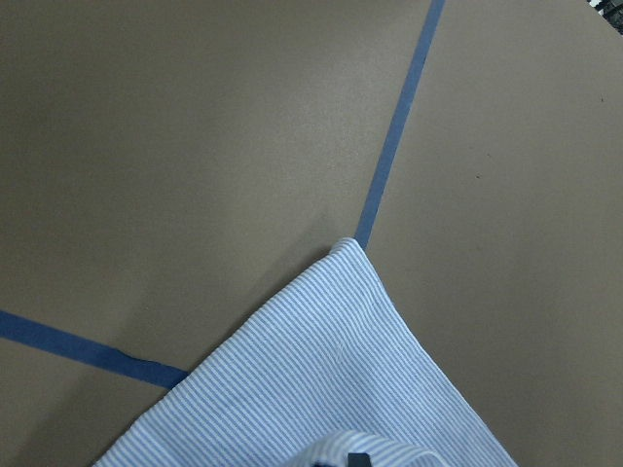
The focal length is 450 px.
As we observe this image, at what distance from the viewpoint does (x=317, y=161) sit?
25.9 centimetres

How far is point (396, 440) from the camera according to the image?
24.7 cm

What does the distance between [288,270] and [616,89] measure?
1.189 feet

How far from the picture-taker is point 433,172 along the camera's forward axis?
29.7 cm

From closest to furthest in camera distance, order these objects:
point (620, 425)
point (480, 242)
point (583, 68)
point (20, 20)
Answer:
point (20, 20) → point (480, 242) → point (620, 425) → point (583, 68)

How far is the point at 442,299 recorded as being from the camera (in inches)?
11.40

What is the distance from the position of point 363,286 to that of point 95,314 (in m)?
0.13

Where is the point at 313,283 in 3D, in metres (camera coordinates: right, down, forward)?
(0.001, 0.025, 0.236)

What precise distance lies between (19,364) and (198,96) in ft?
0.48

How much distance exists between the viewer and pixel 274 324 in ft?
0.73

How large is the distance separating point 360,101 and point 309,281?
0.384ft

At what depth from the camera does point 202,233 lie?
0.742 feet

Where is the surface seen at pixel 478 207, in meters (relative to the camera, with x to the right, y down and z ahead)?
(0.115, -0.020, 0.312)

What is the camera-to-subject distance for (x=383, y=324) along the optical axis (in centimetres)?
25.3

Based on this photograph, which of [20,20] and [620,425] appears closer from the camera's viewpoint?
[20,20]

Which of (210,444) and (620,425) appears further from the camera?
(620,425)

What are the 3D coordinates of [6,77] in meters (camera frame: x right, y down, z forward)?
(-0.133, -0.069, 0.196)

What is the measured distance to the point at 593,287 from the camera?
0.36 m

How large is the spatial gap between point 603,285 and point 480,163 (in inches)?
6.08

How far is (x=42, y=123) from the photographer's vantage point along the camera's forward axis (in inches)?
7.90

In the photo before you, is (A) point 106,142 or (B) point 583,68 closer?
(A) point 106,142

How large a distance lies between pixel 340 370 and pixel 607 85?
36.1 centimetres

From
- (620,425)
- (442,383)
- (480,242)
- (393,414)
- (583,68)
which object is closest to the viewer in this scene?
(393,414)
